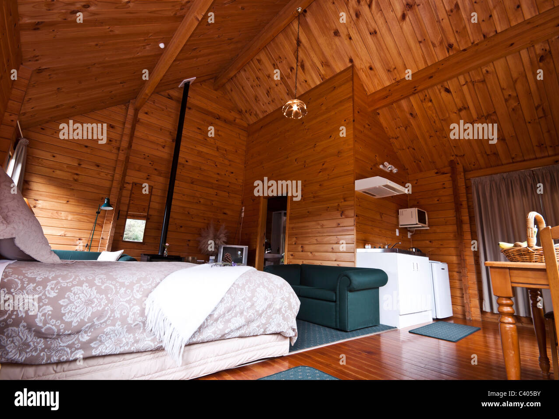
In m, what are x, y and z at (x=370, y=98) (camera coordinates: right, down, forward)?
(1.60, -1.95, 4.73)

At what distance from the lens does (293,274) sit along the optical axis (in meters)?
4.02

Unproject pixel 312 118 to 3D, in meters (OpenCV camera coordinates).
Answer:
(0.63, -1.72, 5.07)

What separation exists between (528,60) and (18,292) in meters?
5.38

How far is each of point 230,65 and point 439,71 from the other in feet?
13.2

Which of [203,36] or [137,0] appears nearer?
[137,0]

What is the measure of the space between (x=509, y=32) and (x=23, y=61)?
18.0ft

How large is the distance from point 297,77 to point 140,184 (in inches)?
145

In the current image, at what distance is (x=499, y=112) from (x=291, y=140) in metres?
3.33

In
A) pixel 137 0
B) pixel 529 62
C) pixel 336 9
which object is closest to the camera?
pixel 137 0

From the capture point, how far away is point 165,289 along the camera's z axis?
151 centimetres

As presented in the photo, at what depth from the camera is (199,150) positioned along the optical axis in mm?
5943

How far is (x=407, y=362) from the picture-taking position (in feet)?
6.70

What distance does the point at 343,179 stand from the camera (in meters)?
4.29

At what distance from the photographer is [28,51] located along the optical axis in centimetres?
259

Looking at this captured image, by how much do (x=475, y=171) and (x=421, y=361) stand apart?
4018 mm

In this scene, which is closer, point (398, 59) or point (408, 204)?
point (398, 59)

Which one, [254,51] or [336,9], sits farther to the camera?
[254,51]

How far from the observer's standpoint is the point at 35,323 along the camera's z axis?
3.82ft

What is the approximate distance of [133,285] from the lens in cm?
147

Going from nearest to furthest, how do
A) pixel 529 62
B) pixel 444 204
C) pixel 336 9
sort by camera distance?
pixel 529 62, pixel 336 9, pixel 444 204

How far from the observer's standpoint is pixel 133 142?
16.8ft

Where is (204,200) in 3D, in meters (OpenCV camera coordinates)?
(-1.65, -0.21, 5.87)
